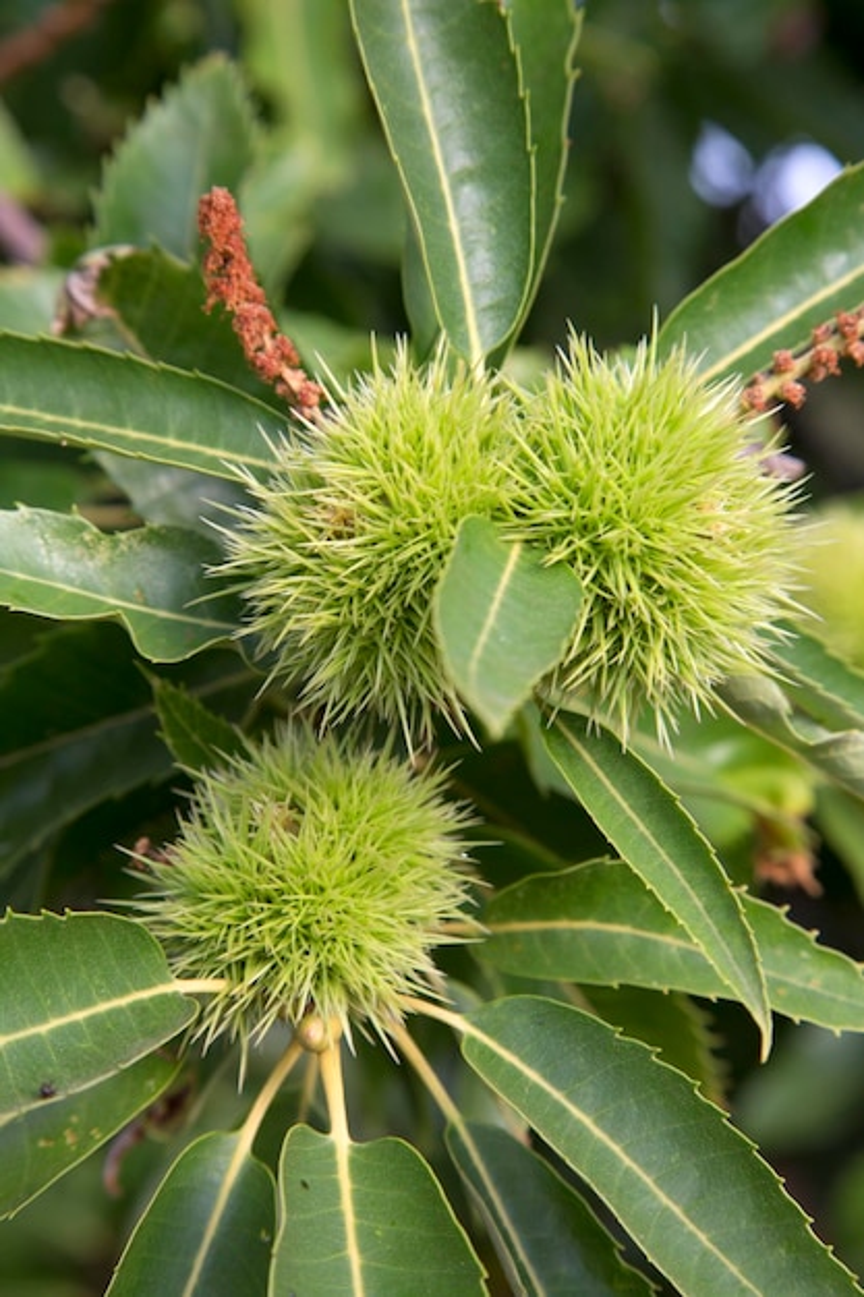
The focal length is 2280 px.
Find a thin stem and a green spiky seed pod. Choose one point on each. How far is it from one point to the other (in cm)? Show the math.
Thin stem: at (268, 1094), depth ≈ 41.1 cm
Green spiky seed pod: at (655, 529), depth ≈ 38.3 cm
Gap across the image ≈ 12.1 cm
Depth gap = 41.1 - 38.3 = 2.8 cm
Total distance = √(gap across the image² + depth gap²) = √(12.1² + 2.8²) = 12.4 cm
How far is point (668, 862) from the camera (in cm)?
37.5
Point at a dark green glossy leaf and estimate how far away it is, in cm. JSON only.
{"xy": [661, 852], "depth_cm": 37.7}
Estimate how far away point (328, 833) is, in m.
0.396
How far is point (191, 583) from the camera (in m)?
0.418
